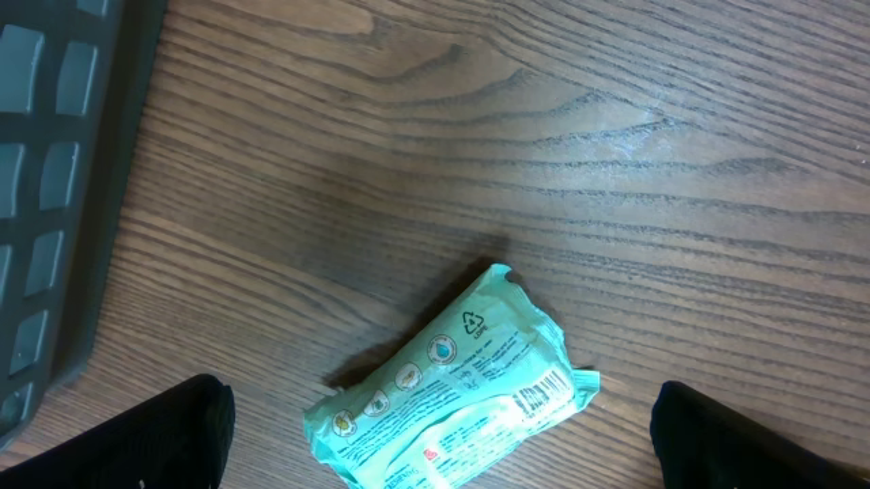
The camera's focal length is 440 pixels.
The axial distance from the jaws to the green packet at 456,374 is 7.6 cm.
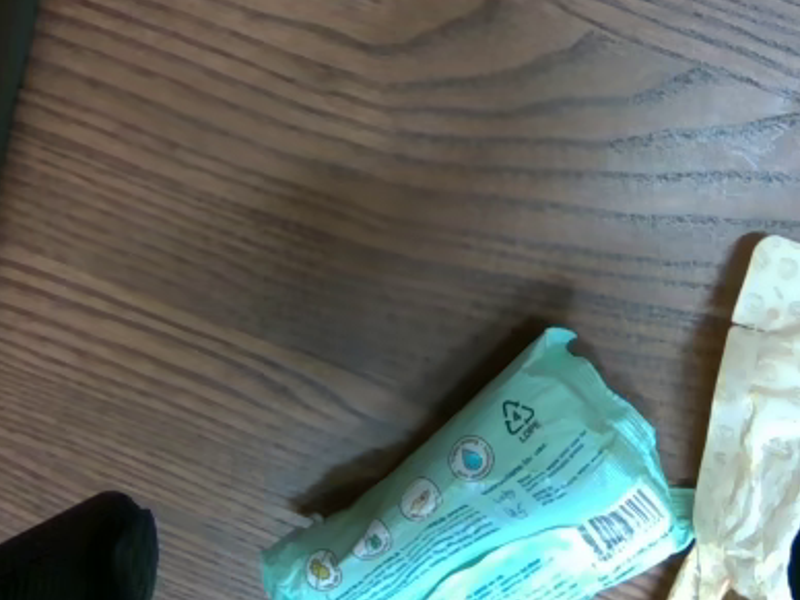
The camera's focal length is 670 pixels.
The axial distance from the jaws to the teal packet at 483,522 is 7.6 cm.
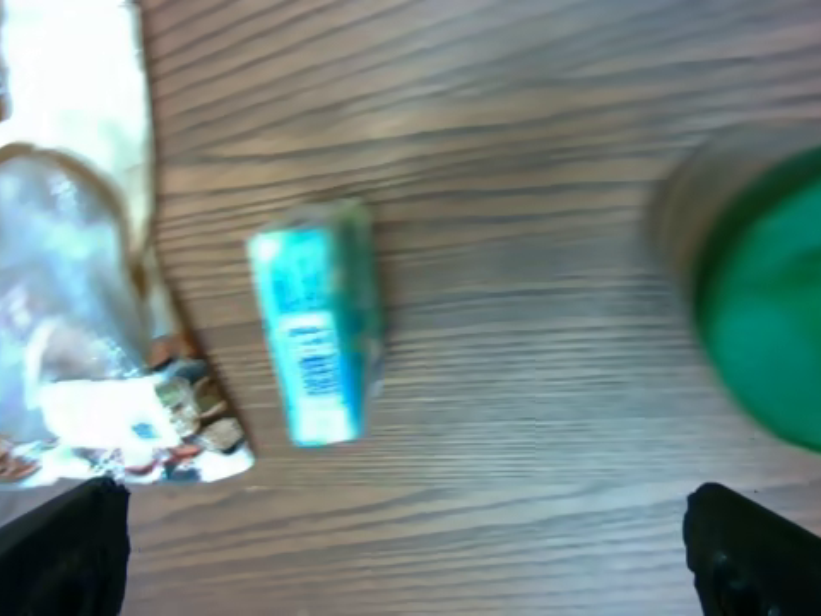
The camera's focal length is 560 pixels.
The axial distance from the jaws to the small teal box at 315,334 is 8.3 cm.
